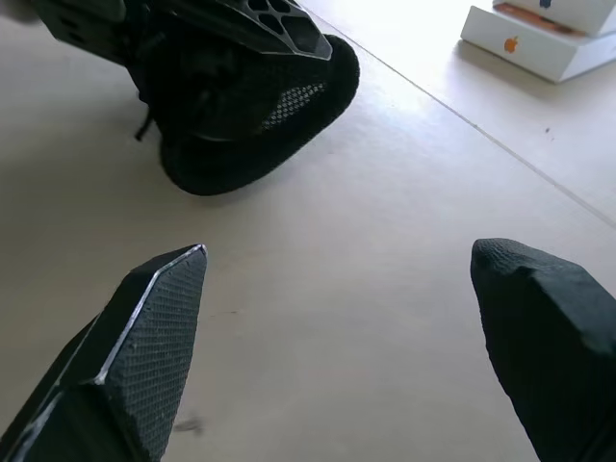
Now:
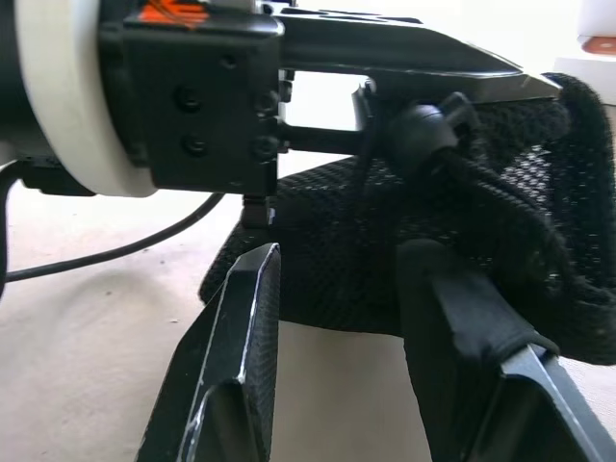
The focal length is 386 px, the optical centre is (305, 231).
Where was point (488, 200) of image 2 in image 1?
moved
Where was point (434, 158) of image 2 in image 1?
moved
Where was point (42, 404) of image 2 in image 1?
out of view
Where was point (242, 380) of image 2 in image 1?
on the gripper
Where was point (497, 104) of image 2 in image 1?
moved
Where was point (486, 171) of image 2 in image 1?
moved
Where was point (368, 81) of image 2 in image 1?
out of view
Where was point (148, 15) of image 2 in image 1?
out of view
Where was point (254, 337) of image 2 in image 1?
on the gripper
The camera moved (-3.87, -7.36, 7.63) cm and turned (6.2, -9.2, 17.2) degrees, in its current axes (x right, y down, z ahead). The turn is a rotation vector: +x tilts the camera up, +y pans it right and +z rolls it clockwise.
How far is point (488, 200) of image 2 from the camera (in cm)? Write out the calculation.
Match in image 1: it moved, so can't triangulate
Depth ≈ 8.1 cm
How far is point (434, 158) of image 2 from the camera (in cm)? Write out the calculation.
Match in image 1: it moved, so can't triangulate
Depth ≈ 8.0 cm
